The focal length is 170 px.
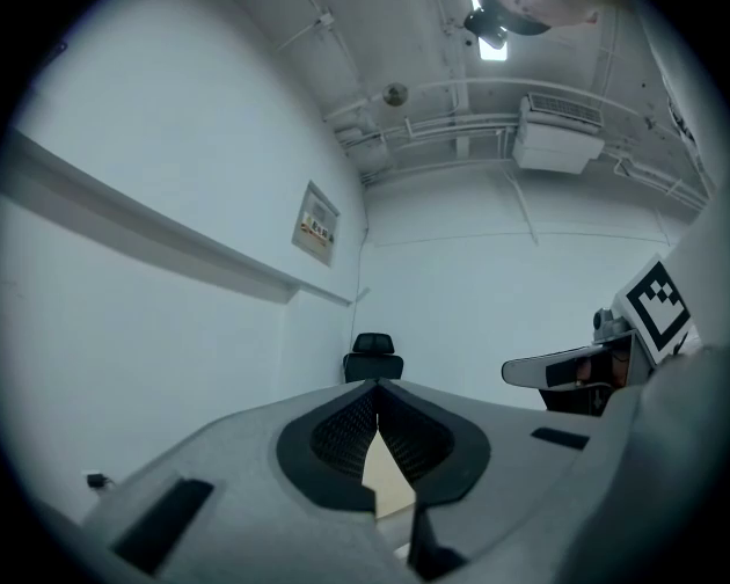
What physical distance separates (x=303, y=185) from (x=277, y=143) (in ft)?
1.129

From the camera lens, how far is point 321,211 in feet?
4.579

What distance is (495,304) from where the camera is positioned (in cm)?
127.7

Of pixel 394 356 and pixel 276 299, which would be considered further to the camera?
pixel 394 356

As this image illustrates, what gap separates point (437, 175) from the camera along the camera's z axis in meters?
1.863

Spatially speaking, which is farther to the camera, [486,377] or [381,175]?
[381,175]

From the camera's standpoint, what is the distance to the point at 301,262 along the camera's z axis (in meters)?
1.118

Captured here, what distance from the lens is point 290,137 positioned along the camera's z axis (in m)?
0.960

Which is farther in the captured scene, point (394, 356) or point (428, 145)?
point (428, 145)

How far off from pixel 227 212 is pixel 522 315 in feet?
6.808

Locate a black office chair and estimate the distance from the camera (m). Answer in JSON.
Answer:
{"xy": [373, 356], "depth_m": 1.492}

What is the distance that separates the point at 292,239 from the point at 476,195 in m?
1.931

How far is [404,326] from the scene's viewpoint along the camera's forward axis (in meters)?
1.532

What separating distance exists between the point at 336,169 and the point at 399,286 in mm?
1350

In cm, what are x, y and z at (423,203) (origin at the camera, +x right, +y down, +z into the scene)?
(66.9, -102.5, 183.4)

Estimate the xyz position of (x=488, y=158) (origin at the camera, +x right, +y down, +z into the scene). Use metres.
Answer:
(1.545, -1.702, 1.607)

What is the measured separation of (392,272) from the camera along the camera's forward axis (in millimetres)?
1738

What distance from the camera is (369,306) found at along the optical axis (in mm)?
1717
